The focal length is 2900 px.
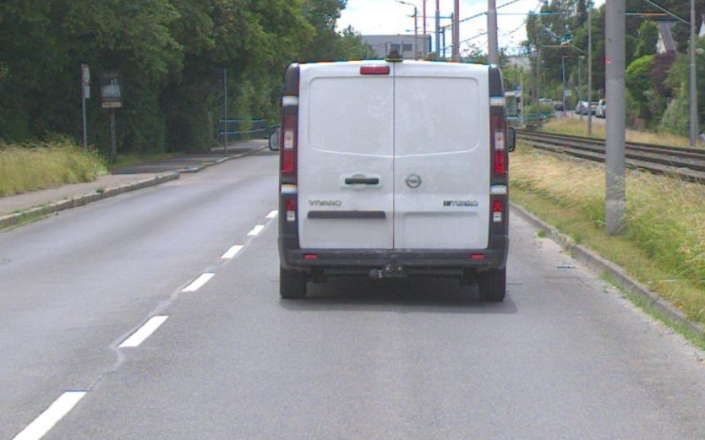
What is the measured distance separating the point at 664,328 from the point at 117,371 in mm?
5598

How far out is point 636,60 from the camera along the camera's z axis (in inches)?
1255

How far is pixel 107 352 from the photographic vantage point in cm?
1849

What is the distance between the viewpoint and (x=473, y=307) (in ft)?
75.6

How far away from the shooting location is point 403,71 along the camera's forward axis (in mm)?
22206

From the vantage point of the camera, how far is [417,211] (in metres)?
22.2

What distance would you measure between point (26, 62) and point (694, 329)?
186 feet

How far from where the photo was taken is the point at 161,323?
68.7ft

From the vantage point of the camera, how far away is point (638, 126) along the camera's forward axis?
3187 centimetres

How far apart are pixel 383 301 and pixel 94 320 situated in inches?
112

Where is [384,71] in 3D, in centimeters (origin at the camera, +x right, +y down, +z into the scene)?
(24, -114, 2222)

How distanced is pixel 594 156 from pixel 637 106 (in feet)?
27.8

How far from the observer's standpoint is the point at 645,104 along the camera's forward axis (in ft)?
105

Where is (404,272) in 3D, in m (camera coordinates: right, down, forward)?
(0.40, 0.40, 22.10)

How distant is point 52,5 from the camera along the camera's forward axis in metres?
80.0

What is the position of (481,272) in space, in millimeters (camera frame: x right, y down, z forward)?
(989, 403, 22289)
